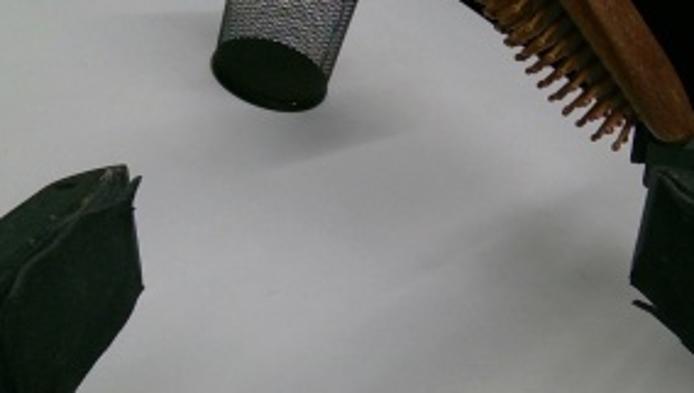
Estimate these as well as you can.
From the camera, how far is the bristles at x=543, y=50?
About 20.1 centimeters

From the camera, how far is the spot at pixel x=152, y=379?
About 20.0 centimeters

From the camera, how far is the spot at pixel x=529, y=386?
About 25.8 centimeters

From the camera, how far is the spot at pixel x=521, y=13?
About 19.5 centimeters

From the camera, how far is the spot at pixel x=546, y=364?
About 27.2 centimeters

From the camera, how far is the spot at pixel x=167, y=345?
About 21.1 centimeters

